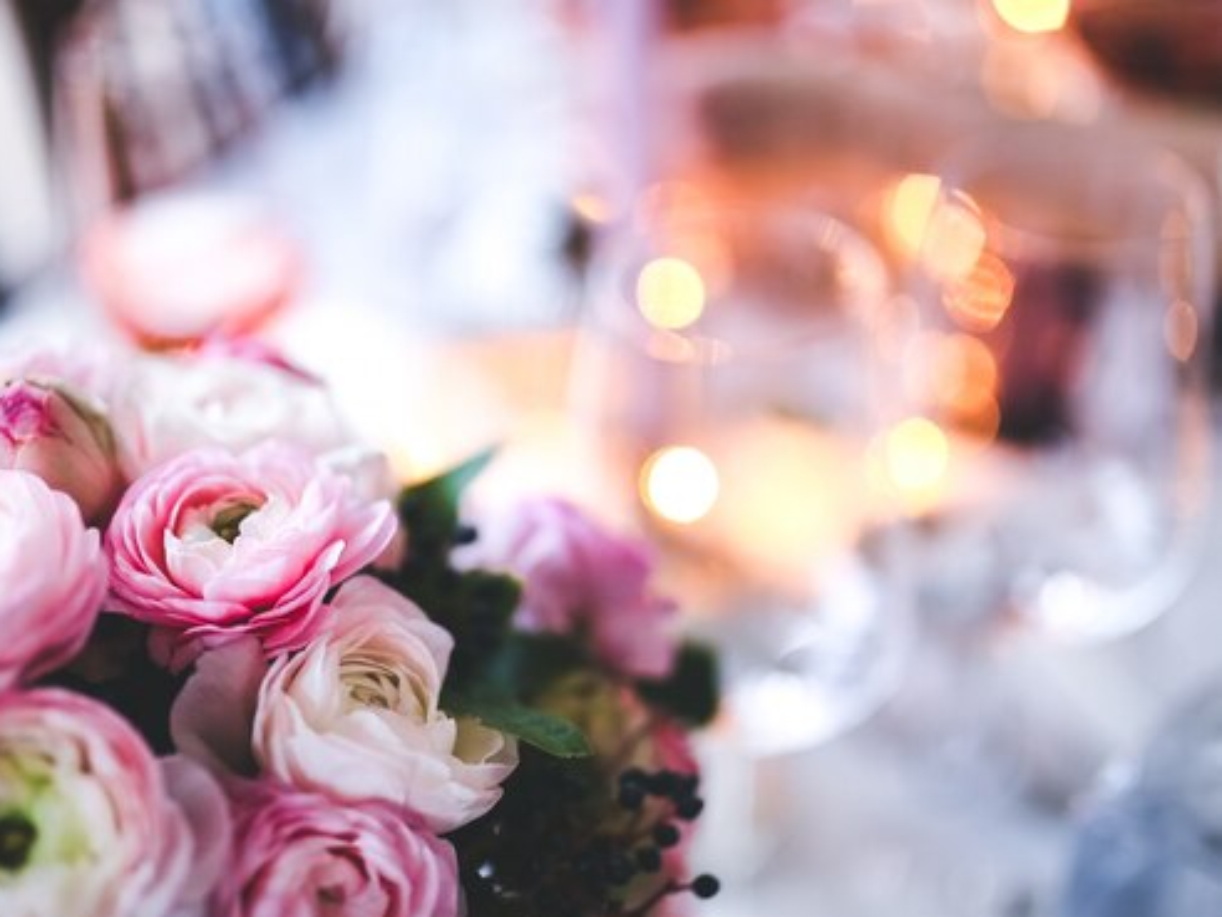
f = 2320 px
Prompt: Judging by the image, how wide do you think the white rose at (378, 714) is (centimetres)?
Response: 4.2

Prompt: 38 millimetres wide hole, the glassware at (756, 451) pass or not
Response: No

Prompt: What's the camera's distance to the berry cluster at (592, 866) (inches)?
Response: 16.8

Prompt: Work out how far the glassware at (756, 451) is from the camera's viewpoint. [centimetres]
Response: 62.8

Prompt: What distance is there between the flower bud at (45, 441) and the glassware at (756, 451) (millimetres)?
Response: 268

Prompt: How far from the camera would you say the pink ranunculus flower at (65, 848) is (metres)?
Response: 0.360

